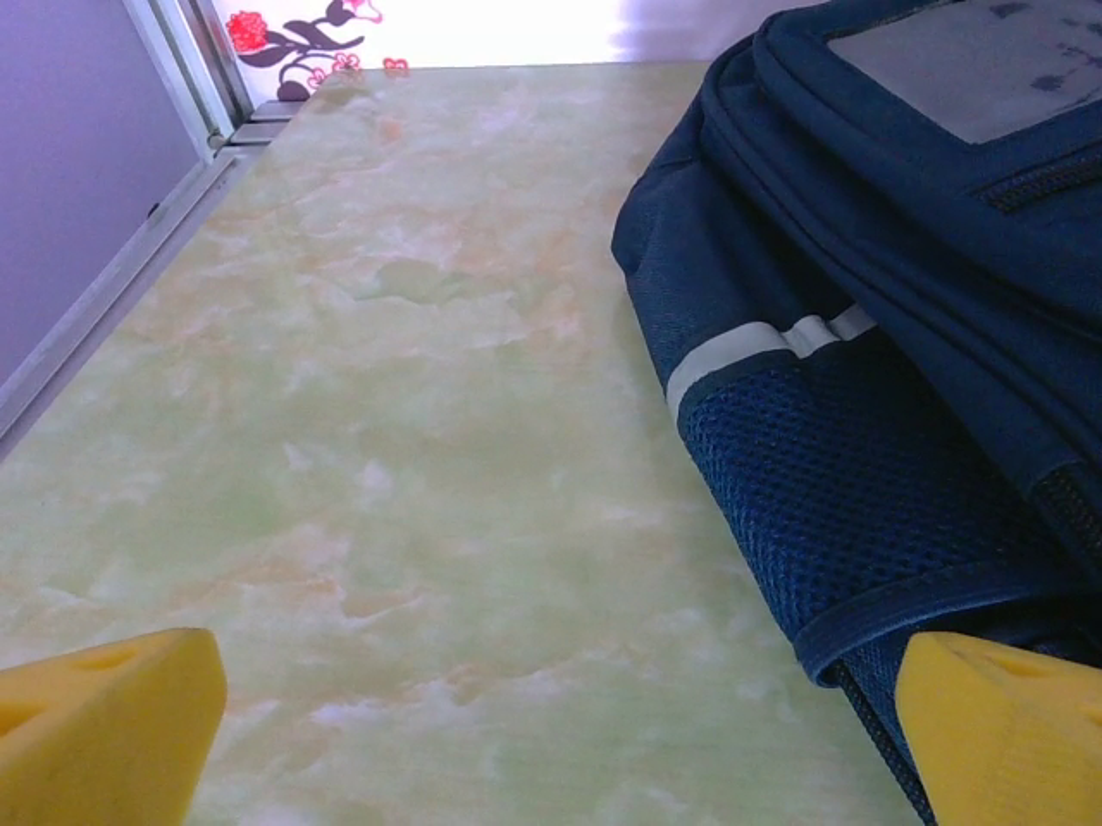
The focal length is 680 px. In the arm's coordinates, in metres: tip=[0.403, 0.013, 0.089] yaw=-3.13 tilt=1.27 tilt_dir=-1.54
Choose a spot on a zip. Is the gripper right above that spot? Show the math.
Zip: pixel (1061, 176)
Where the gripper would land: (580, 779)
Error right in the image: about 0.106 m
Error up in the image: about 0.090 m
Image right, in the arm's axes = (cos(yaw), sin(yaw)) = (cos(-3.13), sin(-3.13)) = (-1.000, -0.012)
Image up, in the arm's axes = (-sin(yaw), cos(yaw)) = (0.012, -1.000)
Move = error right * image right + error up * image up = 0.106 * (-1.000, -0.012) + 0.090 * (0.012, -1.000) = (-0.105, -0.091) m
Goal = tip + move = (0.403, 0.013) + (-0.105, -0.091) = (0.298, -0.078) m
Length of the move = sqrt((-0.105)^2 + (-0.091)^2) = 0.139 m
Lined up (within 0.02 m)? 0.139 >= 0.02, so no
